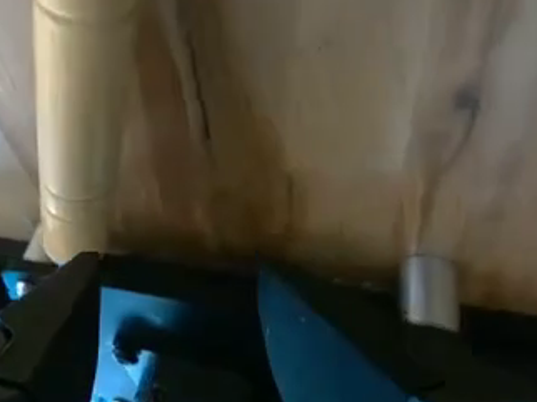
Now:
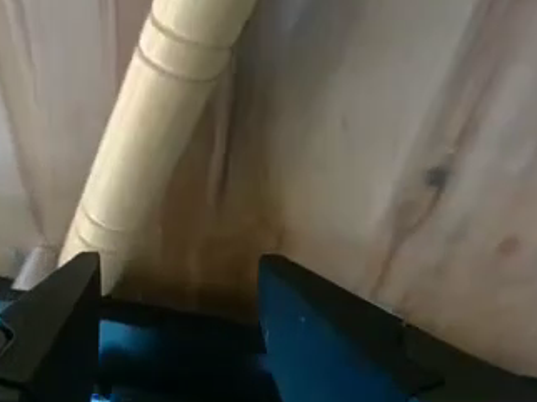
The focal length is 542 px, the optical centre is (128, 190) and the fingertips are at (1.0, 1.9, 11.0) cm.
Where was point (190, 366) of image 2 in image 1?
[213, 326]
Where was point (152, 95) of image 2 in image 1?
[60, 49]
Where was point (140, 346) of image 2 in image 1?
[157, 308]
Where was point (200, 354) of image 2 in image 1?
[220, 314]
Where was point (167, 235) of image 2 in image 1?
[164, 191]
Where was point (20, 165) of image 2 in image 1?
[5, 135]
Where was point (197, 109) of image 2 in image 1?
[125, 53]
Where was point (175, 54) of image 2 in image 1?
out of view
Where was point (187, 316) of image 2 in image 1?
[205, 274]
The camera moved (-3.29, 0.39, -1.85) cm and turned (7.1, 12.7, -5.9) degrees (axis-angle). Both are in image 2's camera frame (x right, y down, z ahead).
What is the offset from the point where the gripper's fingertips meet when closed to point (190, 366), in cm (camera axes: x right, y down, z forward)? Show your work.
In image 1: (213, 326)
Lens distortion: small
With the camera's turn undone = (213, 326) rotated by (-7.1, -12.7, 5.9) degrees = (75, 401)
Parallax in x = 75 - 190 = -115 px
Pixels from centre = 75 - 128 = -53 px
Depth = (focal length * move right - pixels from centre * move ahead) / parallax = (542 * (-3.29) - (-53) * (-1.85)) / (-115) = (-1783.18 - 98.05) / (-115) = -1881.23 / (-115) = 16.4 cm
Right of the camera = (x - centre x) * depth / focal length = (190 - 128) * 16.4 / 542 = 1.9 cm
Down from the camera = (y - centre y) * depth / focal length = (366 - 190) * 16.4 / 542 = 5.3 cm
From the fingertips = (right, down, depth) - fingertips = (1.9, 5.3, 16.4) - (1.0, 1.9, 11.0) = (0.9, 3.4, 5.4) cm
Between the fingers? no
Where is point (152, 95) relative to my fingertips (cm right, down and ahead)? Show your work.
In image 1: (60, 49)
Lens distortion: small
With the camera's turn undone = (60, 49) rotated by (-7.1, -12.7, 5.9) degrees = (-52, 101)
Parallax in x = -52 - 152 = -204 px
Pixels from centre = -52 - 128 = -180 px
Depth = (focal length * move right - pixels from centre * move ahead) / parallax = (542 * (-3.29) - (-180) * (-1.85)) / (-204) = (-1783.18 - 333) / (-204) = -2116.18 / (-204) = 10.4 cm
Right of the camera = (x - centre x) * depth / focal length = (152 - 128) * 10.4 / 542 = 0.5 cm
Down from the camera = (y - centre y) * depth / focal length = (95 - 190) * 10.4 / 542 = -1.8 cm
From the fingertips = (right, down, depth) - fingertips = (0.5, -1.8, 10.4) - (1.0, 1.9, 11.0) = (-0.5, -3.7, -0.6) cm
Between the fingers? no
